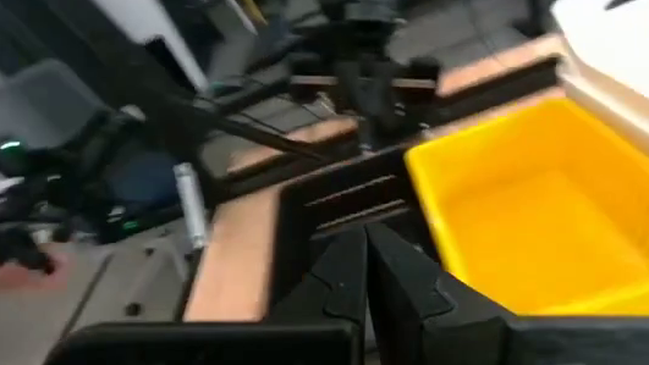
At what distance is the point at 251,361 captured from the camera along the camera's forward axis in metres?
0.036

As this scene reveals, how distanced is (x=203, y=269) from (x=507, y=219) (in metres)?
0.513

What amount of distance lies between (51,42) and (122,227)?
7.989 feet

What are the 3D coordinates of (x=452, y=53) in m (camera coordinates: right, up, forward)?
(0.848, 0.856, 2.587)

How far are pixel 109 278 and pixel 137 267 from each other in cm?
19.2

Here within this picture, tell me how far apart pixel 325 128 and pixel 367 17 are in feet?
1.253

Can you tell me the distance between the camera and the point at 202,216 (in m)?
0.733

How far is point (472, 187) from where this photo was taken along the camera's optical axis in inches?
11.79

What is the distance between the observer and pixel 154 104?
2.190 ft

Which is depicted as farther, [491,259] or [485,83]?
[485,83]

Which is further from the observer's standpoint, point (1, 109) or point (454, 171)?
point (1, 109)

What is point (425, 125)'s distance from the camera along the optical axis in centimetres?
68.3

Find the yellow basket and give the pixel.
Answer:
(554,214)

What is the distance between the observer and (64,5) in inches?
101.82

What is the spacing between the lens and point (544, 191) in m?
0.283

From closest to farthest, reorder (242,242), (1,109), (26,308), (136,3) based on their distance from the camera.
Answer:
(242,242), (1,109), (26,308), (136,3)

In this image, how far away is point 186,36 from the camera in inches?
139.75

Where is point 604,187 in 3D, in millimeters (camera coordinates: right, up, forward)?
(178, -3, 249)
